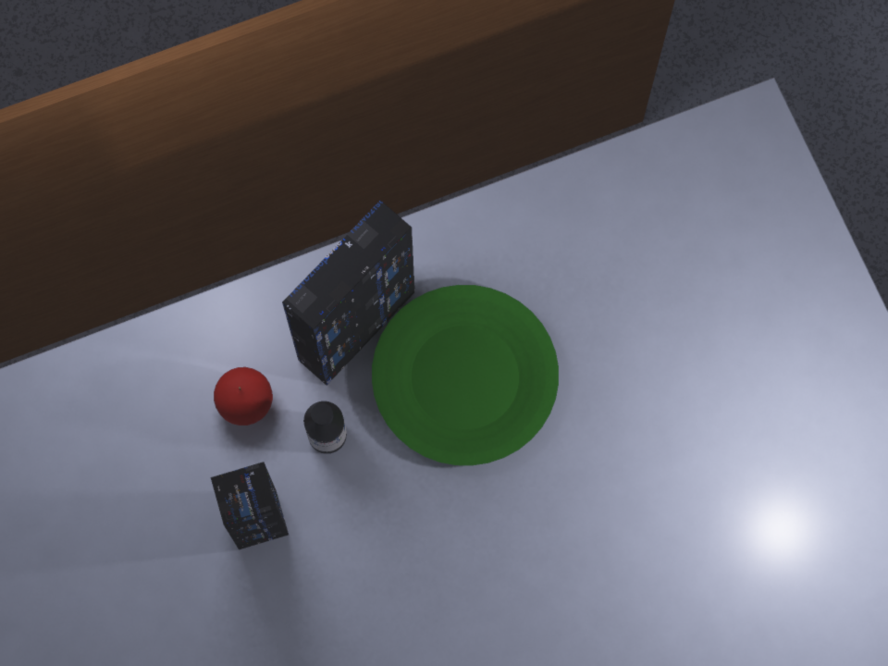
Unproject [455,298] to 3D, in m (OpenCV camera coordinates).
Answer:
(0.017, -0.050, 2.748)

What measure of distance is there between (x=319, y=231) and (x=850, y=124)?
1.081 m

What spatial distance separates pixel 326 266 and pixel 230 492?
1.059ft

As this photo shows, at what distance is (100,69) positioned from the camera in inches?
149.61

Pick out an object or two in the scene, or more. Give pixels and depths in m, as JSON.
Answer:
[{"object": "bottle", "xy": [325, 427], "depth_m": 2.598}, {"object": "box", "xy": [351, 292], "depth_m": 2.476}]

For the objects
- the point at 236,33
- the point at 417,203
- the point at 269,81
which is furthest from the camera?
the point at 417,203

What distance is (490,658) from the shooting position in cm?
262.0

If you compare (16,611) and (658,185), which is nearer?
(16,611)

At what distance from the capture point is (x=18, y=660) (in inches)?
103.07

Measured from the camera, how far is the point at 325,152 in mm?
3275

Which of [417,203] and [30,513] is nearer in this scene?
[30,513]

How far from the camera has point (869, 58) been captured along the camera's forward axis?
149.93 inches

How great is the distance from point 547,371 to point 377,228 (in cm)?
38.1

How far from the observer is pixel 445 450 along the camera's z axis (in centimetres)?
268.6

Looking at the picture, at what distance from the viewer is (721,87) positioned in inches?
149.23

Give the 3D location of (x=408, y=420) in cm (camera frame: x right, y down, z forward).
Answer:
(-5.1, 12.5, 270.1)

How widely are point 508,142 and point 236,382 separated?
110.8 cm

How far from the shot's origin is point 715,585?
264.8 centimetres
